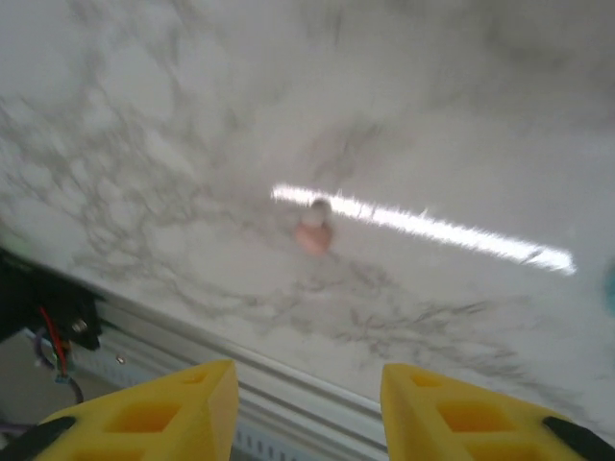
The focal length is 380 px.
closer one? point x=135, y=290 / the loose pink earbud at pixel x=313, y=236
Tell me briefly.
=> That would be the loose pink earbud at pixel x=313, y=236.
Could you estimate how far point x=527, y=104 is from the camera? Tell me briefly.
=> About 14.6 cm.
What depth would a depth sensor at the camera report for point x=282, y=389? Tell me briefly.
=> About 28.3 cm from the camera.
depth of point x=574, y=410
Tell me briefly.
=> I'd say 19.1 cm.
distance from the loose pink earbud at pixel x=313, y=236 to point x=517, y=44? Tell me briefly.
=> It comes to 12.1 cm.
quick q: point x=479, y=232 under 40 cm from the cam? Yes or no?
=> Yes
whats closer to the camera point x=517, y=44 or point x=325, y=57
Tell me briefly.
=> It's point x=517, y=44.
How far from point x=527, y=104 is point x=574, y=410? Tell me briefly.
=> It comes to 15.7 cm.
